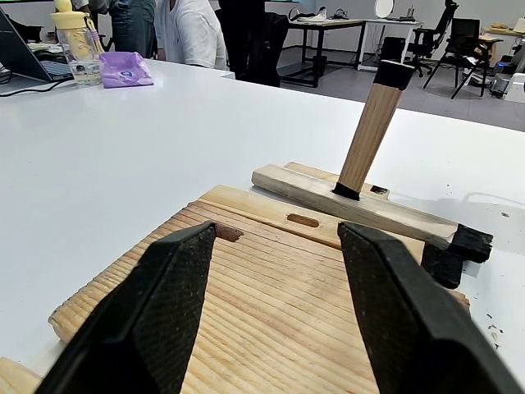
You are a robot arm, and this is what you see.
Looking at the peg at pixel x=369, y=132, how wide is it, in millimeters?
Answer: 25 millimeters
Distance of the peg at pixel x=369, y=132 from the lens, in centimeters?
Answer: 22.6 centimeters
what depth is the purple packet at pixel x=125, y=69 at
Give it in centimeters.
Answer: 63.4 centimeters
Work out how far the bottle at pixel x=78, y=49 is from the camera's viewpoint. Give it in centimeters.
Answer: 60.1 centimeters
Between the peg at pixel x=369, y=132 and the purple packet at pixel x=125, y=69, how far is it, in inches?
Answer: 26.7 inches
